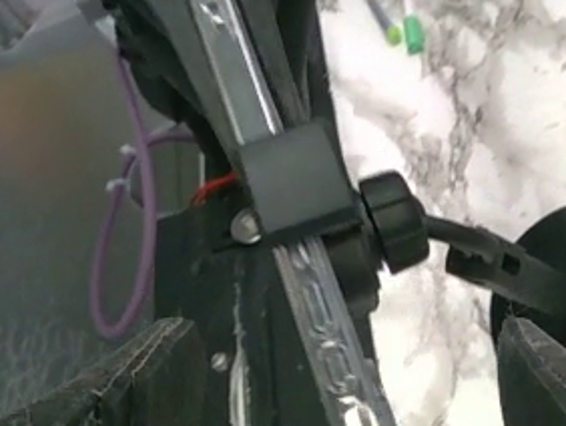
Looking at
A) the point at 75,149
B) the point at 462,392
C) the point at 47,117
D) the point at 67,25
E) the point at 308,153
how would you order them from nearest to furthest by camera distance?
the point at 308,153
the point at 462,392
the point at 75,149
the point at 47,117
the point at 67,25

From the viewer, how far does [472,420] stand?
41.8 centimetres

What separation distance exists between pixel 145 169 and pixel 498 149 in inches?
10.80

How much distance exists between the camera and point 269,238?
0.551ft

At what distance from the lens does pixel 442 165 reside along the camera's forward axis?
52.6 cm

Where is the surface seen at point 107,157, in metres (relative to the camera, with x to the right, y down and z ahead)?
(-0.143, -0.045, 0.674)

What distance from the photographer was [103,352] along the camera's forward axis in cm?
55.3

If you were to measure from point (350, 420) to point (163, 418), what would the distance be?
4.8 centimetres

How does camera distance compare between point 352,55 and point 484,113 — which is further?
point 352,55

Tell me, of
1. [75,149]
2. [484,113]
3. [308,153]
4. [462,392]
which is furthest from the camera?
[75,149]

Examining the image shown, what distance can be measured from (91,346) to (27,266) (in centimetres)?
11.4

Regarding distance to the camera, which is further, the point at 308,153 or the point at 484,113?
the point at 484,113

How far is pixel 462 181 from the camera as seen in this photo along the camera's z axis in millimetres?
511

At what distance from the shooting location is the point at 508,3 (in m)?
0.588

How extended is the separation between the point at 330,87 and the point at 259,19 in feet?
1.377

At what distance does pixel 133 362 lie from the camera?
0.119 m

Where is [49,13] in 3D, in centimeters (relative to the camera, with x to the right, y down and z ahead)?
(-23.8, -20.5, 84.5)

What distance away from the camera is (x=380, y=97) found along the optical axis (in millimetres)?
586

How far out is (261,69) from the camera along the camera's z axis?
19.2 cm

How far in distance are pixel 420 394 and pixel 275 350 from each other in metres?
0.102

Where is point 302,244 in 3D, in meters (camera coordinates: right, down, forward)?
(0.004, 0.007, 0.170)

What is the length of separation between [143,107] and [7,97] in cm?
18.2

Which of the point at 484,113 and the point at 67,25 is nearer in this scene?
the point at 484,113
